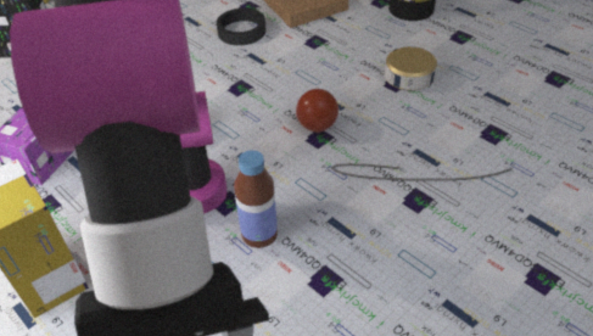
Q1. The can at pixel [410, 68] or the bottle at pixel [256, 201], which one's closer?
A1. bottle

Q2. Estimate the distance between the camera and point [108, 307]. Use centimetres.
A2. 29.1

Q3. Point [151, 256] closer than point [246, 143]? Answer yes or no.
A3. yes

Q4. Can you tell if point [106, 158] is more than 12 centimeters away from the camera? Answer yes or no.
A4. yes

Q5. What distance is point [61, 72] from the camera at? Use centimetres.
A5. 25.4

